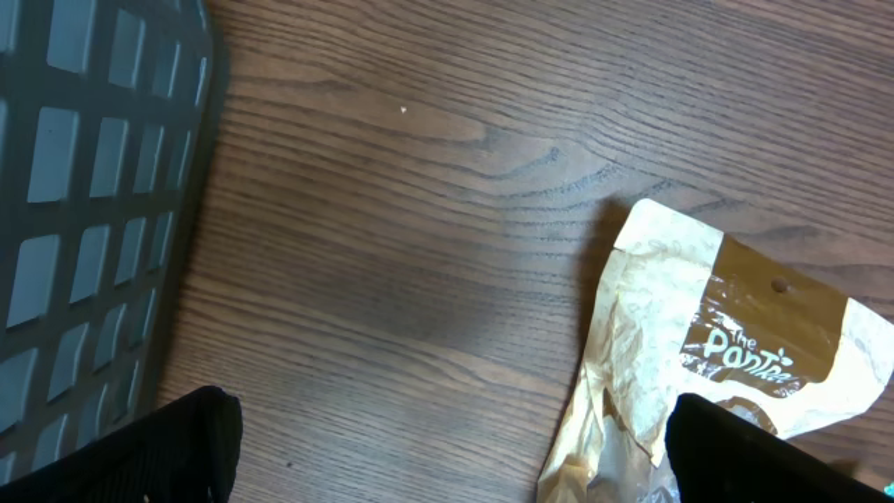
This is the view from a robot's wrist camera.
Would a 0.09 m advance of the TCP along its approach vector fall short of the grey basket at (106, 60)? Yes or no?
No

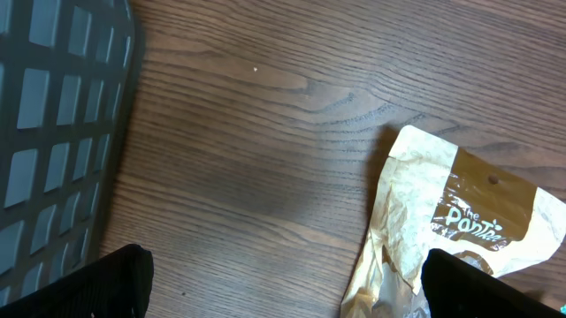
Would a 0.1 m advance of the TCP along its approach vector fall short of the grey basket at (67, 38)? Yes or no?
No

